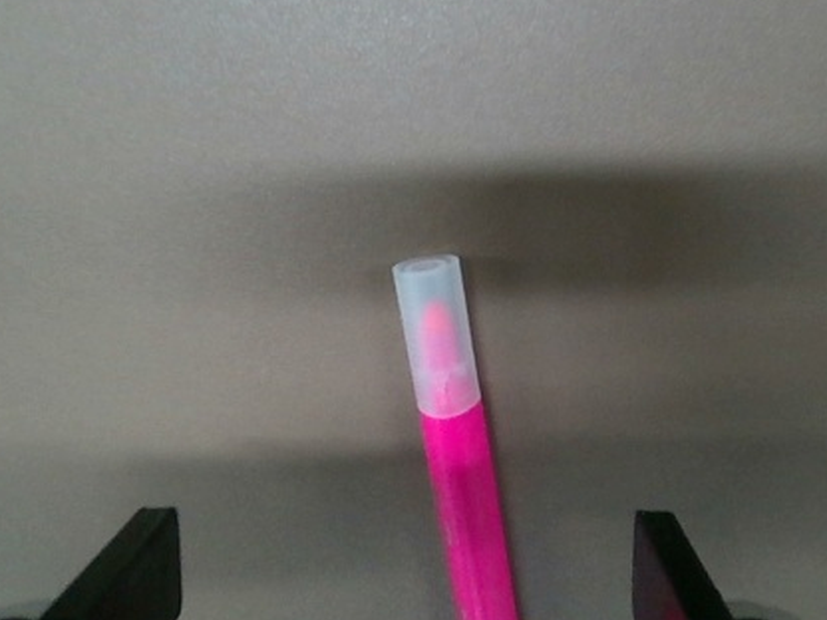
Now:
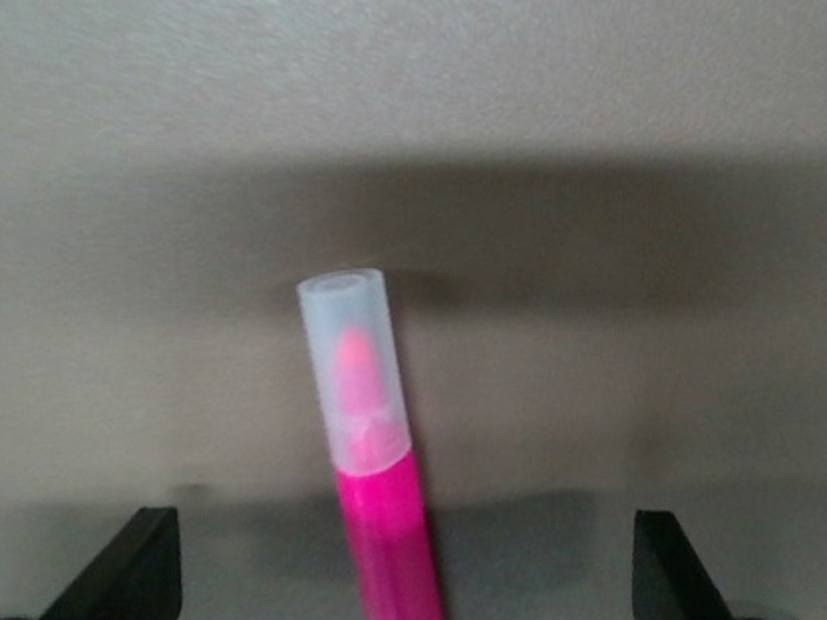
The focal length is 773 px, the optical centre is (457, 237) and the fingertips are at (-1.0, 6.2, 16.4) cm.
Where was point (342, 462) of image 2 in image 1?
[427, 407]
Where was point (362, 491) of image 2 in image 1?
[442, 430]
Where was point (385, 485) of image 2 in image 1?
[459, 426]
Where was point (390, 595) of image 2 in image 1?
[463, 514]
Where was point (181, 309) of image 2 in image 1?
[298, 286]
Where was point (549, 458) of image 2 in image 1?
[591, 408]
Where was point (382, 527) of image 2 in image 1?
[457, 459]
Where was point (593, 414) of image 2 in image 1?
[627, 374]
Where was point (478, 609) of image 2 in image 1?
[533, 532]
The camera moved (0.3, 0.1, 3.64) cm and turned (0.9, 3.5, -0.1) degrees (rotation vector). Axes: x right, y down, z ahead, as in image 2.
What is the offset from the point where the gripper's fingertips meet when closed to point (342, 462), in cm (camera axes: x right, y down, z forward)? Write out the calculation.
Match in image 1: (427, 407)
Lens distortion: small
Corrected for the turn = (427, 407) rotated by (-0.9, -3.5, 0.1) degrees = (379, 420)
Disparity in y = 420 - 462 = -42 px
Pixels from centre = 420 - 237 = 183 px
Depth = (focal length * move down - pixels from centre * move ahead) / disparity = (773 * 0.1 - 183 * 3.64) / (-42) = (77.3 - 666.12) / (-42) = -588.82 / (-42) = 14.0 cm
Right of the camera = (x - centre x) * depth / focal length = (342 - 457) * 14.0 / 773 = -2.1 cm
Down from the camera = (y - centre y) * depth / focal length = (462 - 237) * 14.0 / 773 = 4.1 cm
Offset = (right, down, depth) - fingertips = (-2.1, 4.1, 14.0) - (-1.0, 6.2, 16.4) = (-1.1, -2.1, -2.4) cm
Would closing now pinch that exact spot? no
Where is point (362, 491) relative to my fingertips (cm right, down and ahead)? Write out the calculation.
Match in image 1: (442, 430)
Lens distortion: small
Corrected for the turn = (442, 430) rotated by (-0.9, -3.5, 0.1) degrees = (394, 444)
Disparity in y = 444 - 491 = -47 px
Pixels from centre = 444 - 237 = 207 px
Depth = (focal length * move down - pixels from centre * move ahead) / disparity = (773 * 0.1 - 207 * 3.64) / (-47) = (77.3 - 753.48) / (-47) = -676.18 / (-47) = 14.4 cm
Right of the camera = (x - centre x) * depth / focal length = (362 - 457) * 14.4 / 773 = -1.8 cm
Down from the camera = (y - centre y) * depth / focal length = (491 - 237) * 14.4 / 773 = 4.7 cm
Offset = (right, down, depth) - fingertips = (-1.8, 4.7, 14.4) - (-1.0, 6.2, 16.4) = (-0.8, -1.5, -2.0) cm
Would closing now pinch that exact spot? maybe
